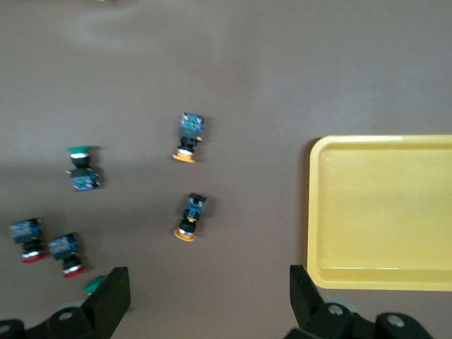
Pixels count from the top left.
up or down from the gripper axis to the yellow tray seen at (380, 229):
down
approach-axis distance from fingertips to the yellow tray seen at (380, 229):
308 mm
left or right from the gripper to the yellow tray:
right
